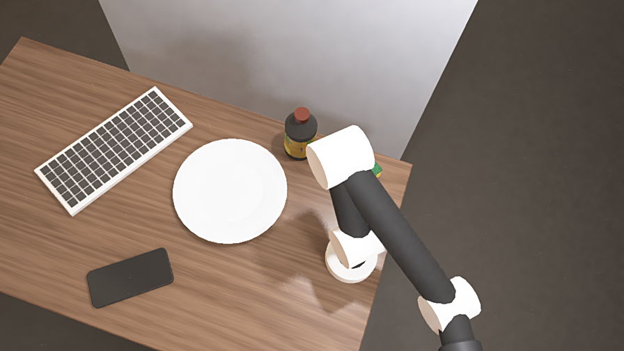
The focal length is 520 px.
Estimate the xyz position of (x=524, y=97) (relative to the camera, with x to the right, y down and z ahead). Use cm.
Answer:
(89.9, -33.2, 220.0)

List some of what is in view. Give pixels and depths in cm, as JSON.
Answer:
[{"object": "keyboard", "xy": [113, 150], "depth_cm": 107.4}, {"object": "bottle", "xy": [299, 133], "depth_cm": 100.8}, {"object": "phone", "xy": [129, 278], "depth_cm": 97.6}, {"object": "plate", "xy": [230, 191], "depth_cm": 106.3}]

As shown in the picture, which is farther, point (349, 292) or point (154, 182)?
point (154, 182)

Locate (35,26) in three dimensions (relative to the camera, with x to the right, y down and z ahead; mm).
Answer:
(-1174, -631, 2202)

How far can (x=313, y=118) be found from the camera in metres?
1.02

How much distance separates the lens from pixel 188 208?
103.5 centimetres

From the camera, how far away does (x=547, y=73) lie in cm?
225.8

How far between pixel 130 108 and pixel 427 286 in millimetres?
711

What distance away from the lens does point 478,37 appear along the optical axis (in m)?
2.31

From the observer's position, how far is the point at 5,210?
102.3 centimetres

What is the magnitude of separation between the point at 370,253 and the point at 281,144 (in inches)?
13.85

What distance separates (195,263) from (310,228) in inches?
9.29

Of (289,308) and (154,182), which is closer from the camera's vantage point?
(289,308)

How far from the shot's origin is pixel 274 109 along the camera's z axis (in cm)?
167.1

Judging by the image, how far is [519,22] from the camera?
2.37 meters

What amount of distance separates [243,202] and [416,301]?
1.00 meters

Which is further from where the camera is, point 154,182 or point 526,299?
point 526,299

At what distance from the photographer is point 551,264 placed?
1906 mm
